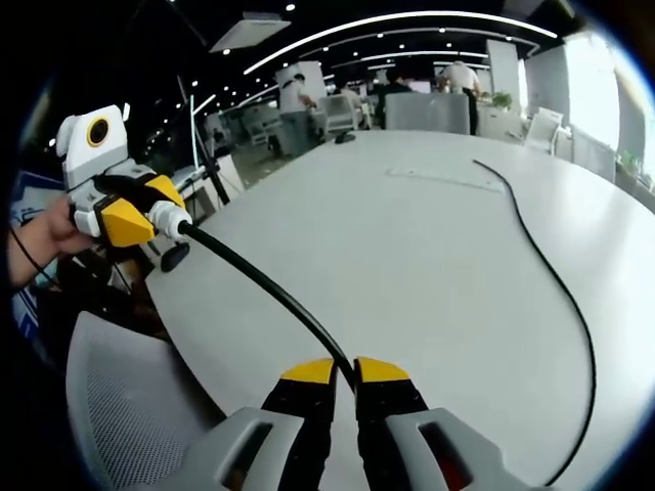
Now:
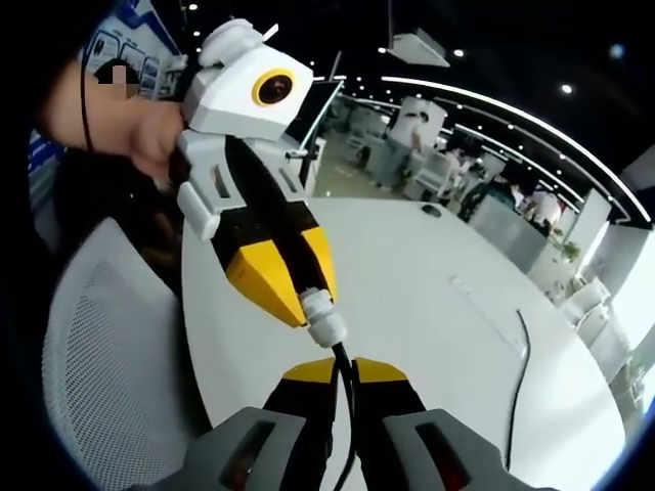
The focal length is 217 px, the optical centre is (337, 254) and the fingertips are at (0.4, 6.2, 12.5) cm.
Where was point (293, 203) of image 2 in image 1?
[140, 177]
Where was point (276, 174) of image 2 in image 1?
[129, 173]
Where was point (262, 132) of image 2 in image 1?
[111, 160]
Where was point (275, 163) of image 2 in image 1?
[128, 169]
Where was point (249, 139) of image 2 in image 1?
[106, 170]
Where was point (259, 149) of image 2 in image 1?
[115, 170]
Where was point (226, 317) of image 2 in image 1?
[204, 322]
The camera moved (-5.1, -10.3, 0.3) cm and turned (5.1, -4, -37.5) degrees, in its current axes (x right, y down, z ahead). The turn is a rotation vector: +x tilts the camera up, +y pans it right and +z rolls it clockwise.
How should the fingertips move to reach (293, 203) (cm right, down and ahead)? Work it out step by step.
In image 1: (140, 177)
Lens distortion: too large to triangulate
Estimated depth: about 13.3 cm
Right of the camera: about -2.8 cm
Down from the camera: about -3.3 cm
From the fingertips = (right, down, depth) - fingertips = (-2.8, -3.3, 13.3) - (0.4, 6.2, 12.5) = (-3.2, -9.5, 0.8) cm
Between the fingers? no
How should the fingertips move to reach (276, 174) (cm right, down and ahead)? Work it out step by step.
In image 1: (129, 173)
Lens distortion: too large to triangulate
Estimated depth: about 13.6 cm
Right of the camera: about -4.1 cm
Down from the camera: about -5.4 cm
From the fingertips = (right, down, depth) - fingertips = (-4.1, -5.4, 13.6) - (0.4, 6.2, 12.5) = (-4.5, -11.6, 1.1) cm
Between the fingers? no
